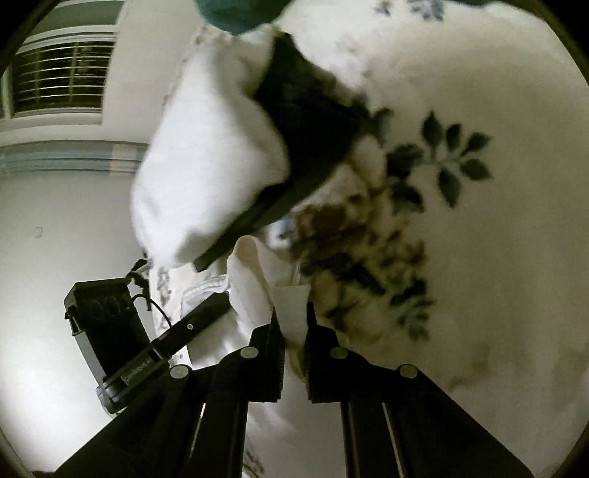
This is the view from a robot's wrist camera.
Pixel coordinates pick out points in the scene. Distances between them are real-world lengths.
[INFO] line length pixel (x=107, y=266) to pixel (x=405, y=225): 2311 mm
[INFO] dist pixel (x=411, y=209) to pixel (x=367, y=249): 47 mm
[INFO] pixel (x=374, y=203) → pixel (x=314, y=192) length: 60 mm
[INFO] farther object (pixel (x=107, y=266) | pixel (x=411, y=209)): Pixel (x=107, y=266)
[INFO] distance camera to pixel (x=405, y=225): 149 mm
[INFO] pixel (x=429, y=311) distance to camera: 138 mm
[INFO] pixel (x=374, y=203) camera distance: 164 mm
[INFO] less depth (pixel (x=367, y=249) vs pixel (x=314, y=192)): Pixel (x=367, y=249)
